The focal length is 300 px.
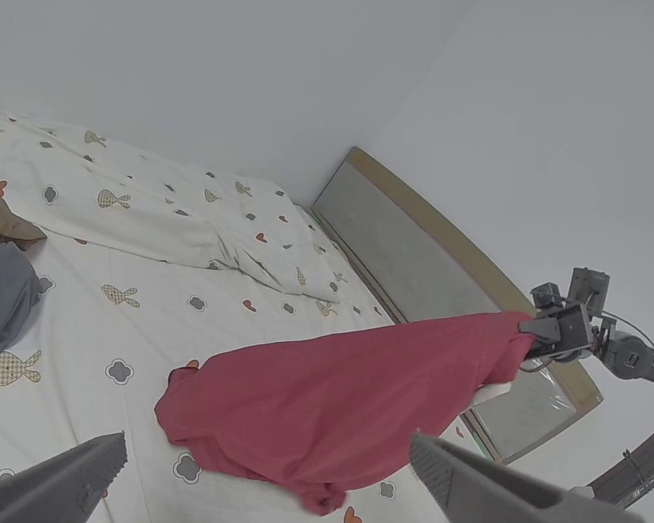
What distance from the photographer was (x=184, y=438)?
1.132 ft

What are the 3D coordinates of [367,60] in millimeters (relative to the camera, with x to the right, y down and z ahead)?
(213, -902, 1264)

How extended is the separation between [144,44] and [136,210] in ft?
1.97

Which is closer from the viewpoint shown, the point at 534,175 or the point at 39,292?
the point at 39,292

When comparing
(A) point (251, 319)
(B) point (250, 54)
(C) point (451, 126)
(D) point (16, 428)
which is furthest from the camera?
(C) point (451, 126)

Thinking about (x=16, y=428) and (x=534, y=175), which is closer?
(x=16, y=428)

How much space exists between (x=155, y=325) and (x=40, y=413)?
274 mm

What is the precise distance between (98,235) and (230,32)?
32.74 inches

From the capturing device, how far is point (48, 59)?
1.922ft

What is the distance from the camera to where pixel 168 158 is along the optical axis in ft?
3.40

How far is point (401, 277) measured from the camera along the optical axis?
4.252 feet

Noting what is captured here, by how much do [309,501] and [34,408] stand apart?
0.44 metres

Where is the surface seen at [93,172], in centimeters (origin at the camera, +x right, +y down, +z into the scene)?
(-60.1, -25.4, 64.1)

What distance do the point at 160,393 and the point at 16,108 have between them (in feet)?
3.36

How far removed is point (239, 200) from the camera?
111.5 centimetres

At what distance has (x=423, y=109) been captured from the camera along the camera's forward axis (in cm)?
147.3

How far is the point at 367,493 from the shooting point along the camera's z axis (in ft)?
1.70

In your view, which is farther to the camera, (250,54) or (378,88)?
(378,88)

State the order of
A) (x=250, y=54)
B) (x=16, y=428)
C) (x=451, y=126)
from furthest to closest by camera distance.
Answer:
(x=451, y=126) > (x=250, y=54) > (x=16, y=428)

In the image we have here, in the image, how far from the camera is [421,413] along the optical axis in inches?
10.97

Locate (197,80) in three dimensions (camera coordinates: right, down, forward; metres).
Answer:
(-0.428, -0.657, 0.929)

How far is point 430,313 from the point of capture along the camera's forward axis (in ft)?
3.84

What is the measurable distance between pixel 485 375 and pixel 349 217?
1286mm
